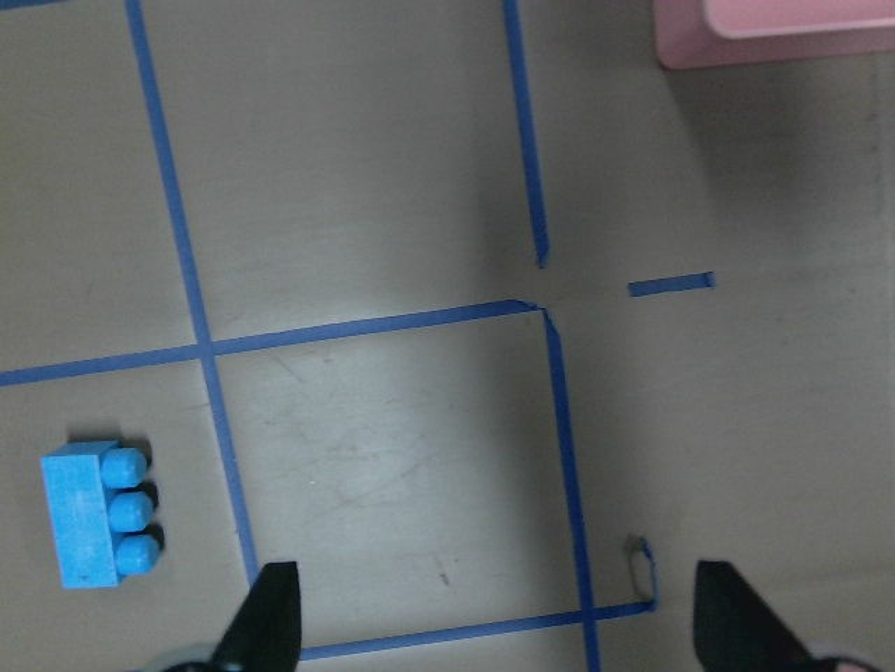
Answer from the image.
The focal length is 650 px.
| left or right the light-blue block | left |
